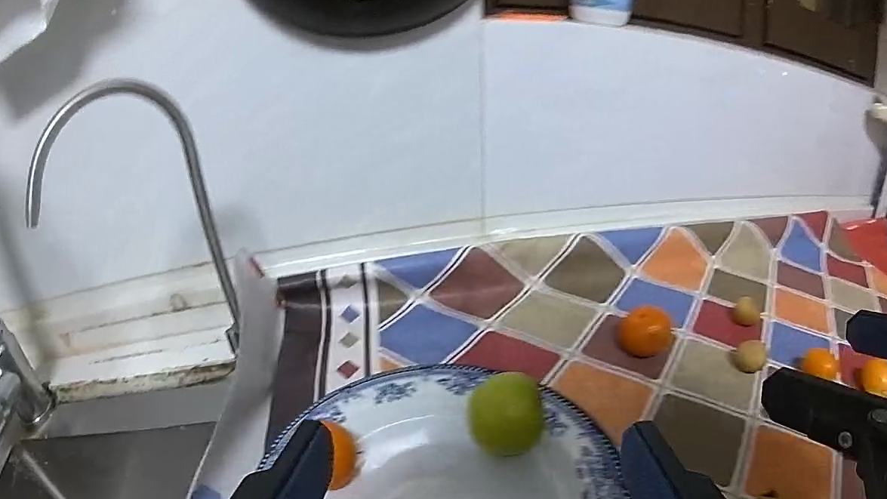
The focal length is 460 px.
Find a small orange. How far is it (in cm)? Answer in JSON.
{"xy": [643, 332], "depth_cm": 34.0}
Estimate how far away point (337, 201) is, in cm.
39.0
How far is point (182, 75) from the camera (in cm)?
28.9
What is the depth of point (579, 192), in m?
0.449
